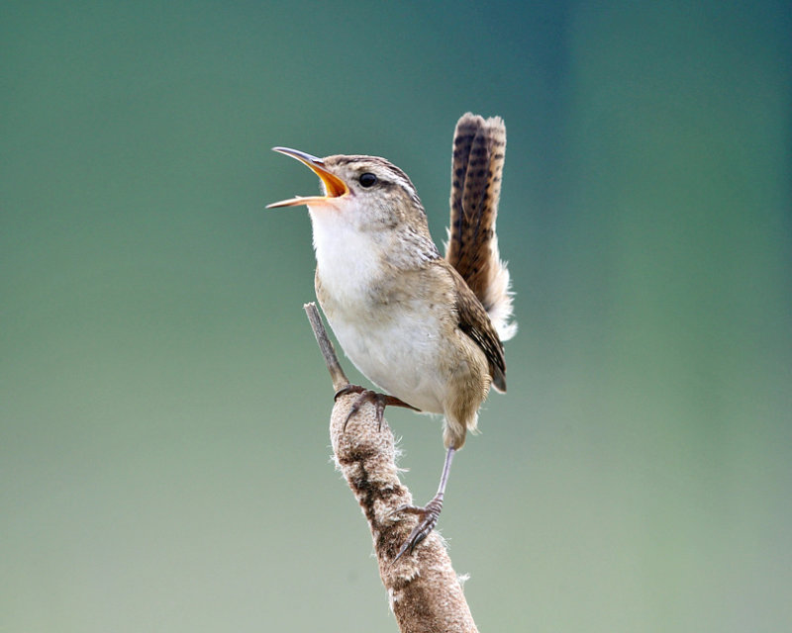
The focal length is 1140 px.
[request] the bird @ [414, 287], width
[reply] 3.9 cm
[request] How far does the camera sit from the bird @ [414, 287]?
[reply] Somewhere near 23.3 cm.
